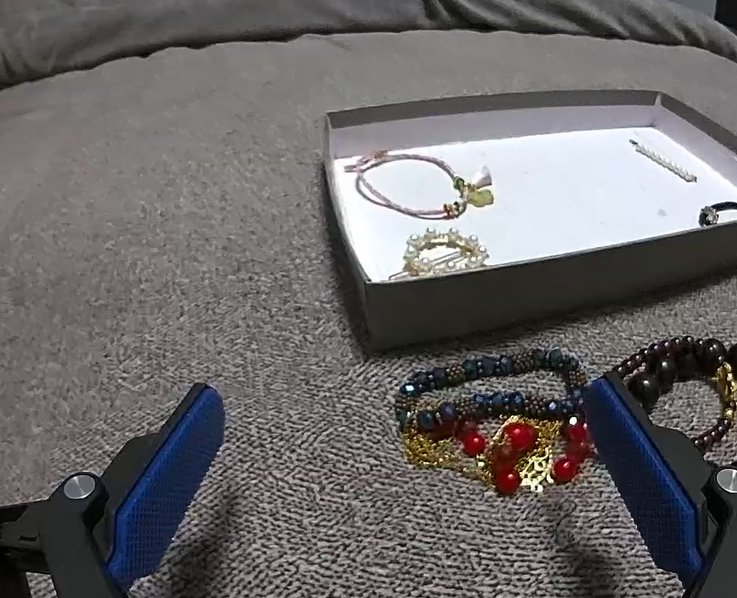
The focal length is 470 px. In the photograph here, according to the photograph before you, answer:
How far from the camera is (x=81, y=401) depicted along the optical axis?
16.8 cm

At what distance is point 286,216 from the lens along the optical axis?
27.0 cm

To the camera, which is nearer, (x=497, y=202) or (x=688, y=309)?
(x=688, y=309)

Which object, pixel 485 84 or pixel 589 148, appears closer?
pixel 589 148

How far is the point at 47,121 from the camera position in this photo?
0.447 meters

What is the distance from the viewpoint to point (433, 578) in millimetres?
114

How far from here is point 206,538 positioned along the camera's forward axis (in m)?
0.125

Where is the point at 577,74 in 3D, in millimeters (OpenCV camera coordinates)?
(251, -270, 483)

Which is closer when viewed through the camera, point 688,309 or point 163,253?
point 688,309

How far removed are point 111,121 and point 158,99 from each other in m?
0.066

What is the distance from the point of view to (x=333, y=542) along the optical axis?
0.412ft

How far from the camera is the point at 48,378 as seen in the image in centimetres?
17.8

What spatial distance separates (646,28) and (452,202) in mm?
752

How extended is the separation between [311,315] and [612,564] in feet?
0.510

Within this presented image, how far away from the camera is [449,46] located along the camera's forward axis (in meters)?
0.560

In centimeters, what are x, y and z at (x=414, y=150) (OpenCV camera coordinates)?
(3.2, -10.5, 32.3)

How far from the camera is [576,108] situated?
326 millimetres

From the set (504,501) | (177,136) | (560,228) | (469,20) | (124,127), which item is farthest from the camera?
(469,20)

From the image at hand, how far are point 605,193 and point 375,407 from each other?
0.208m

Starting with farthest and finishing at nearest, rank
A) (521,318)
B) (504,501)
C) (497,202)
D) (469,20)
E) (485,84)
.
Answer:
(469,20)
(485,84)
(497,202)
(521,318)
(504,501)

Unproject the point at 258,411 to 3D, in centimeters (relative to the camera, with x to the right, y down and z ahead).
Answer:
(-4.0, 4.1, 16.6)

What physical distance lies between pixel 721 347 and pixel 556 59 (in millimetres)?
511

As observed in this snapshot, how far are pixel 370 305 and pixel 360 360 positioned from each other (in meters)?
0.026
